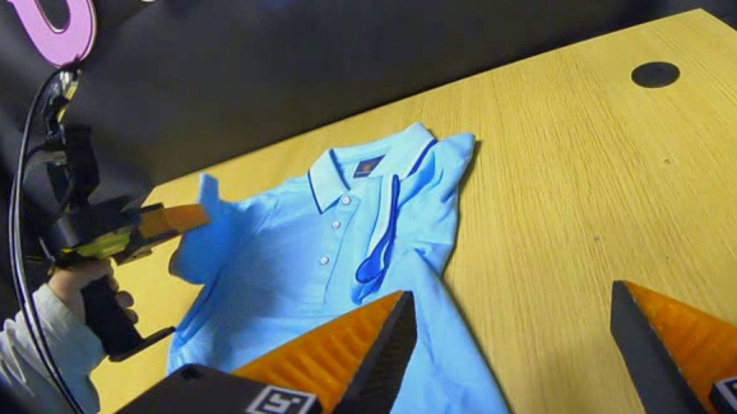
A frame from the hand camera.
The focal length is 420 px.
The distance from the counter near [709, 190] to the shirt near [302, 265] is 14 inches.
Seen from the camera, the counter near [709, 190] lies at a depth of 9 inches.
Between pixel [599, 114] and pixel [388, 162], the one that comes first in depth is pixel [599, 114].
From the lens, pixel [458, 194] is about 15 inches away.
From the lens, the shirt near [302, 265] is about 16 inches away.
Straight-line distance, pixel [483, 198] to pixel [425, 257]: 3 inches.
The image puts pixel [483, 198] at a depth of 14 inches.
